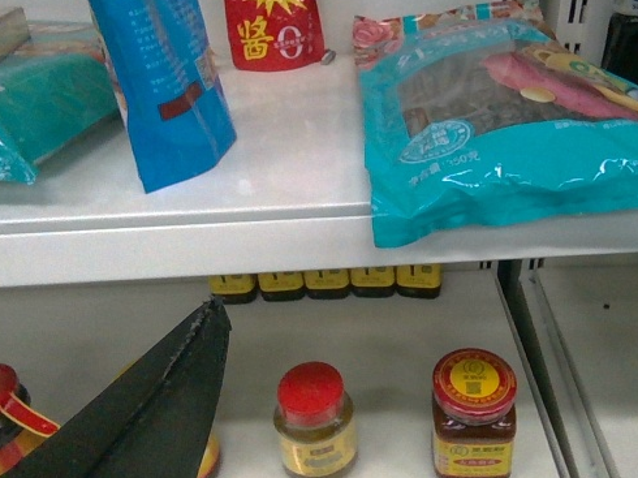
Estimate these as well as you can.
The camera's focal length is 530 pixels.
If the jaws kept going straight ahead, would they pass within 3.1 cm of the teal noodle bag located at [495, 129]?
nope

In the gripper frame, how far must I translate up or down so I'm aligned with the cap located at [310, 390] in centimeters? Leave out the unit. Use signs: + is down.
28.0

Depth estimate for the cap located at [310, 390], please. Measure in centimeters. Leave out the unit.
42.9

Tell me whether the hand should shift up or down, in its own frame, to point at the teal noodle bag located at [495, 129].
down

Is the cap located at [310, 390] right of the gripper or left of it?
left

